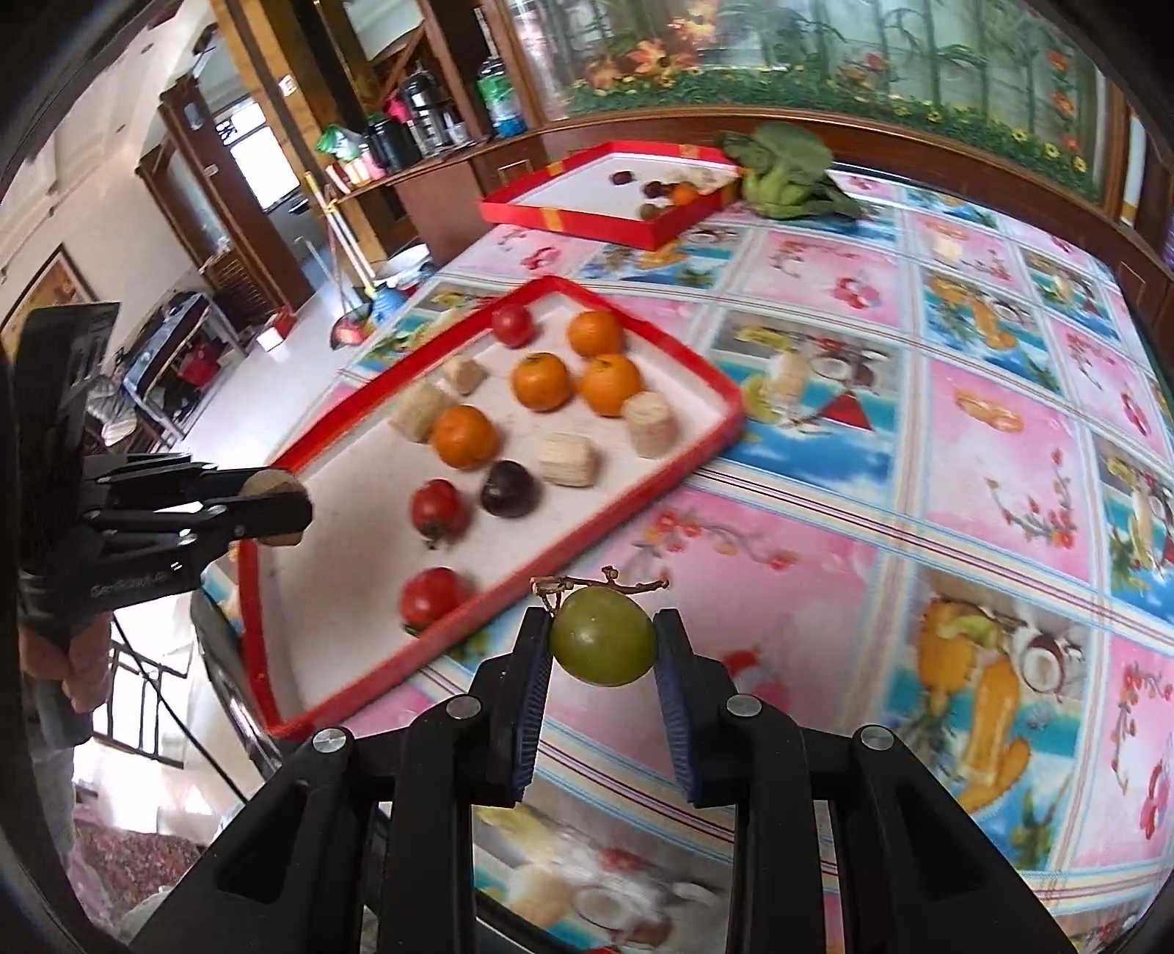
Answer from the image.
Subtracting the camera distance of the large orange at x=609, y=379 from that of the green fruit at x=601, y=637, is the result positive or negative?
A) negative B) positive
=> A
Towing the red tomato at x=434, y=591 and the green fruit at x=601, y=637 away from the lens together, is the red tomato at x=434, y=591 the trailing one?
A) no B) yes
=> A
